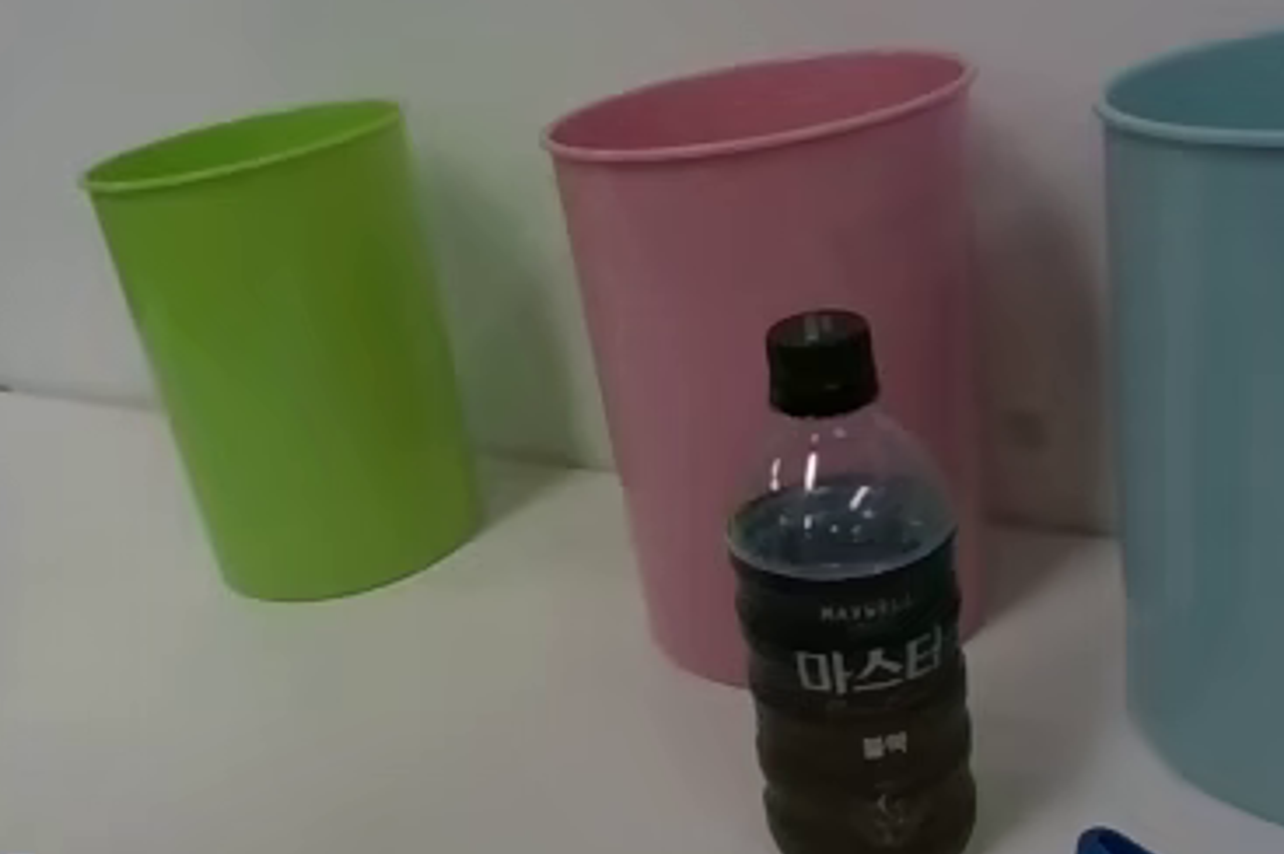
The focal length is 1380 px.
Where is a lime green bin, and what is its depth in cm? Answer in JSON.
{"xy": [292, 351], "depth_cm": 64.5}
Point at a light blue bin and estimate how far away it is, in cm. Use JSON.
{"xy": [1268, 421], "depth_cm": 38.1}
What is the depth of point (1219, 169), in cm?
36.1
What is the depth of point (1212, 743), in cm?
44.2
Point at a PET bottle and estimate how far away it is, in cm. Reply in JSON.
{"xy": [855, 663], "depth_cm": 39.9}
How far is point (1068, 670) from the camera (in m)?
0.530
